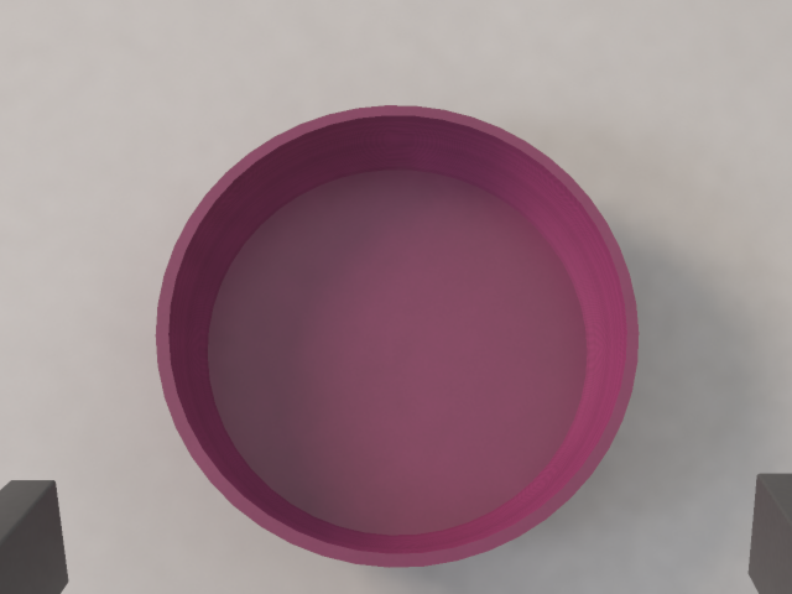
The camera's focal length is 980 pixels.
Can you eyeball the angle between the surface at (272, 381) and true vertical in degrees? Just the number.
90
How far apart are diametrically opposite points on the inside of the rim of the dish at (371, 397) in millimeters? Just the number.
100
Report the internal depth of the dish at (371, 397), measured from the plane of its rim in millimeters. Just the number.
18
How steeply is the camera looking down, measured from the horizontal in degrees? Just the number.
72
